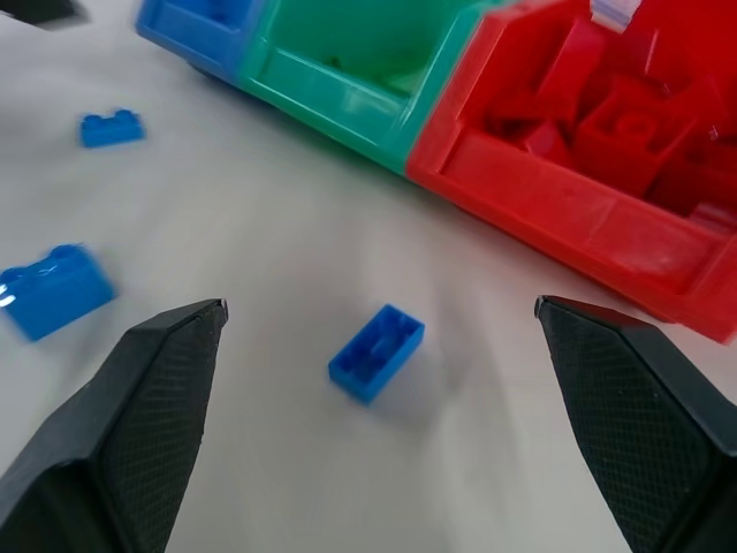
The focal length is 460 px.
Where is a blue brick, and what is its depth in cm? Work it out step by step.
Pixel: (44, 294)
Opposite edges: (37, 262), (70, 321)
Apparent span = sqrt((70 - 37)^2 + (321 - 262)^2) = 68 px
Real span: about 2.3 cm
Distance = focal length * real span / apparent span = 460 * 2.3 / 68 = 15.6 cm
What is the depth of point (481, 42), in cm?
17.9
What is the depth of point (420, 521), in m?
0.121
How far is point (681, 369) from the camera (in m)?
0.065
